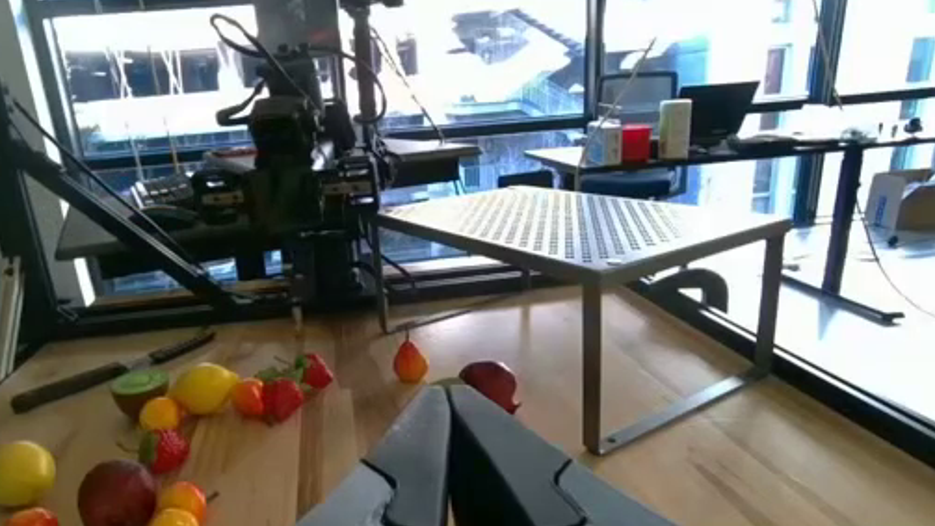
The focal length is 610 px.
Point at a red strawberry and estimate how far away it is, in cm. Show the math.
Pixel: (164, 452)
Opposite edges: (140, 451), (188, 451)
Size in the image = 188 − 140 = 48 px
Physical size ≈ 3.3 cm
Distance = focal length × physical size ÷ size in the image = 610 × 3.3 ÷ 48 = 41.9 cm
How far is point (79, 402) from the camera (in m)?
0.56
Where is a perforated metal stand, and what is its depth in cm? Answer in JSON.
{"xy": [597, 240], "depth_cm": 44.6}
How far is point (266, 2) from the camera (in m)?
1.18
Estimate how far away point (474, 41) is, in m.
3.56
